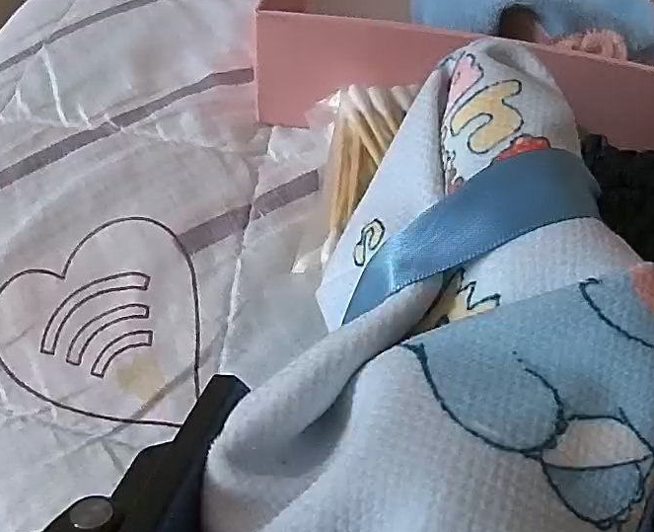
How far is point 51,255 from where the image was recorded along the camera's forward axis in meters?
0.200

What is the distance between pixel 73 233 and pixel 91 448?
7.6cm

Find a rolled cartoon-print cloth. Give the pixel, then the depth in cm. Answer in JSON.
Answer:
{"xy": [461, 429], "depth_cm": 8.7}

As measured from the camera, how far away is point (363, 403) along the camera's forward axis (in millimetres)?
95

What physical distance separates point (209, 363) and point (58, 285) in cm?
6.0

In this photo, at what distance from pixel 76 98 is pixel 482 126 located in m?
0.190

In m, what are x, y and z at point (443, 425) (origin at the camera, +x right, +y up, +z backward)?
(0.016, -0.024, -0.088)

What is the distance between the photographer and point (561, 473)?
0.278 ft

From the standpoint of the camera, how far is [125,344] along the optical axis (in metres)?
0.184

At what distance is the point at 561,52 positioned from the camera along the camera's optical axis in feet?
0.625

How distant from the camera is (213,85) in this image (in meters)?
0.248

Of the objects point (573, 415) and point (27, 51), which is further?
point (27, 51)

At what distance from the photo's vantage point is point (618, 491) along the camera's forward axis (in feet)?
0.280

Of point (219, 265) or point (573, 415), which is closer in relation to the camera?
point (573, 415)

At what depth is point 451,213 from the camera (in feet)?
0.372

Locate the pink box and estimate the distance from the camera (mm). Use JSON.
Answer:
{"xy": [629, 114], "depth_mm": 210}

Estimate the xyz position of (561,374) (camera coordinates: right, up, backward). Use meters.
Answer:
(0.036, -0.017, -0.091)

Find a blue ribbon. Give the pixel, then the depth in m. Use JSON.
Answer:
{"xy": [481, 221], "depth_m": 0.110}

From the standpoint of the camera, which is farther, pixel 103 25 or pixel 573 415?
pixel 103 25

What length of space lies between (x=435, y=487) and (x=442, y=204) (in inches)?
2.14
